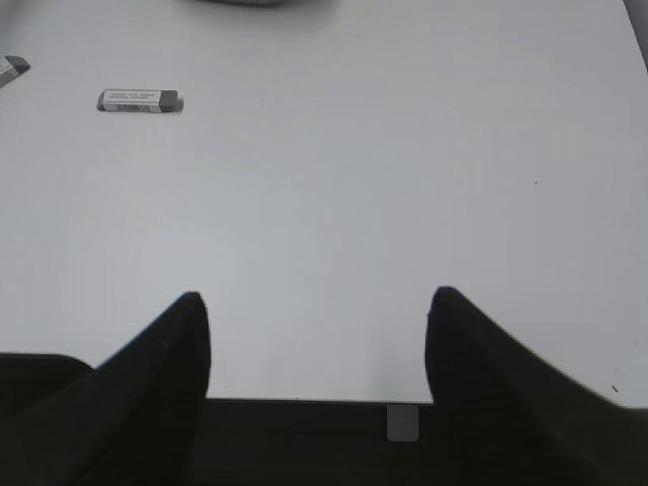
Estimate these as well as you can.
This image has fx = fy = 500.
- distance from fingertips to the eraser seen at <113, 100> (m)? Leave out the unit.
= 0.337
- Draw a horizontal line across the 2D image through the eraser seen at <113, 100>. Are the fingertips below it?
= yes
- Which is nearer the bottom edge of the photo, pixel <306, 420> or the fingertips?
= pixel <306, 420>
